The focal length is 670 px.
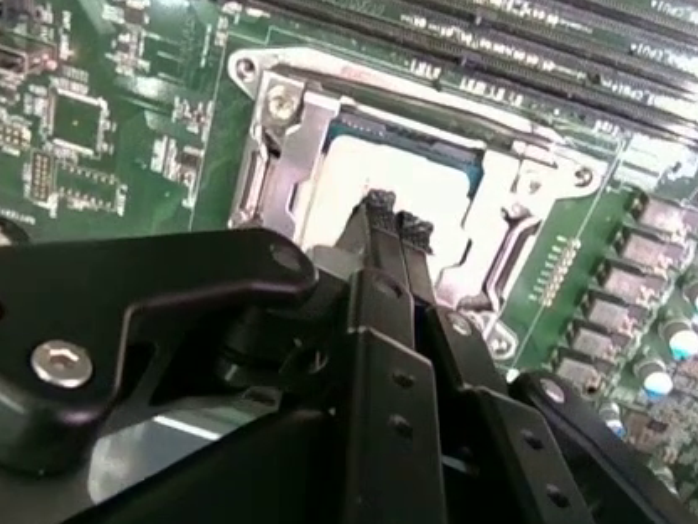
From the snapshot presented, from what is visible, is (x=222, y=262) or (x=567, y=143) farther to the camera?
(x=567, y=143)

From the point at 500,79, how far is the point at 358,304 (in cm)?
8.9

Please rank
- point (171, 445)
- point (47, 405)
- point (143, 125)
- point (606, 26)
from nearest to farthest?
point (47, 405)
point (606, 26)
point (143, 125)
point (171, 445)

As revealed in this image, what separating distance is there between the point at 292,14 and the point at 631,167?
9.6cm

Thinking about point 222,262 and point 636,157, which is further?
point 636,157

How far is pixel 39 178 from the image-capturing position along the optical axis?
20.1 centimetres

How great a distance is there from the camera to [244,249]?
0.355ft

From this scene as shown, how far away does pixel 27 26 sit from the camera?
18.1 centimetres

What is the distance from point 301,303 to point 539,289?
0.106 m

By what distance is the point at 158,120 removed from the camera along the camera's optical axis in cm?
18.8

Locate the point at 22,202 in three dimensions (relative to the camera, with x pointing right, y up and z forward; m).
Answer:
(-0.102, 0.019, 0.205)

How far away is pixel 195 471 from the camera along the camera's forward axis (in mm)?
71

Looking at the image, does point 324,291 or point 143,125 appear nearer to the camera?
point 324,291

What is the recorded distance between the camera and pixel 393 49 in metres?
0.170

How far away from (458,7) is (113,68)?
9.4cm

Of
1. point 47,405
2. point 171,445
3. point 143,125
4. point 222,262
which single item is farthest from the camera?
point 171,445

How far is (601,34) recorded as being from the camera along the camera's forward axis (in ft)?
0.534

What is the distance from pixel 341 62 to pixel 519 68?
0.045m

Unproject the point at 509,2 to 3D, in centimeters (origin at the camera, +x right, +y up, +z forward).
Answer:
(3.8, 6.2, 16.2)

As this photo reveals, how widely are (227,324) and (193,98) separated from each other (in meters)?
0.100

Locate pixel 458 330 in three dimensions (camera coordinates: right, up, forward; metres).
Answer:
(0.020, -0.013, 0.124)

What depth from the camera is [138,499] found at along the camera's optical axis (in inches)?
2.54

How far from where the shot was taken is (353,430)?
0.253 feet
